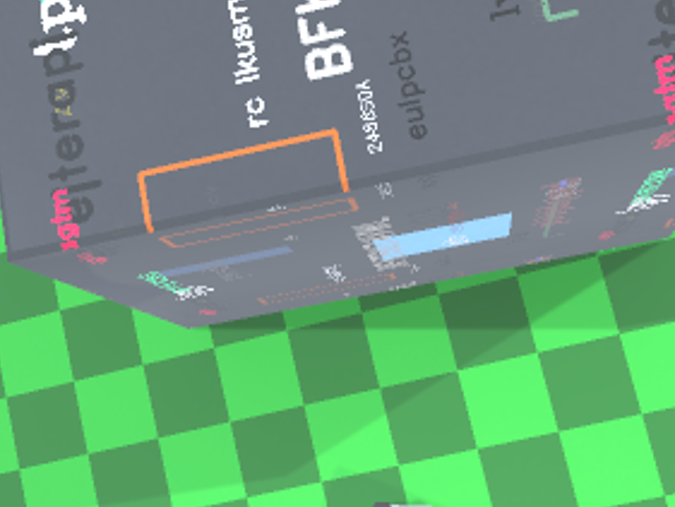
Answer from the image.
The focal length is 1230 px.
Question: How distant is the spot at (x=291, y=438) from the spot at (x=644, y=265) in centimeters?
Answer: Going straight from the spot at (x=644, y=265) to the spot at (x=291, y=438) covers 5.8 cm.

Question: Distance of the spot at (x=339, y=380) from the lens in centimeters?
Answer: Measured from the camera, the spot at (x=339, y=380) is 19.2 cm away.

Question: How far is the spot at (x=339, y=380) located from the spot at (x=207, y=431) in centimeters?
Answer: The segment joining the spot at (x=339, y=380) and the spot at (x=207, y=431) has a length of 2.2 cm.

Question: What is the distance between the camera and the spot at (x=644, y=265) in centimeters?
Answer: The camera is separated from the spot at (x=644, y=265) by 18.9 cm.

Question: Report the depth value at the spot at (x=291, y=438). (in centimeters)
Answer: The spot at (x=291, y=438) sits 19.1 cm from the camera.

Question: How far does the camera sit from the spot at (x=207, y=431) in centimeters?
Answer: The distance between the lens and the spot at (x=207, y=431) is 19.3 cm.

